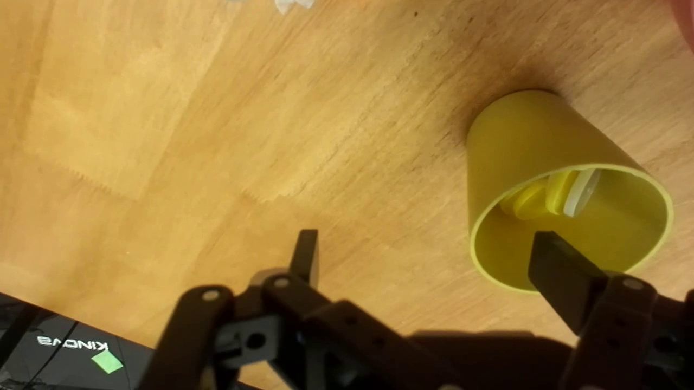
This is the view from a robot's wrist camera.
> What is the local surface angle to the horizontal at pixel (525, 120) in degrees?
81
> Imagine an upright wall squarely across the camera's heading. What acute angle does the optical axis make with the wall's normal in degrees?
49
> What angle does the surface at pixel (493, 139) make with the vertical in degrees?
8
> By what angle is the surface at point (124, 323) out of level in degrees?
0
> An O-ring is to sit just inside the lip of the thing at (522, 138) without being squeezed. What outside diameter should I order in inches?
2.7
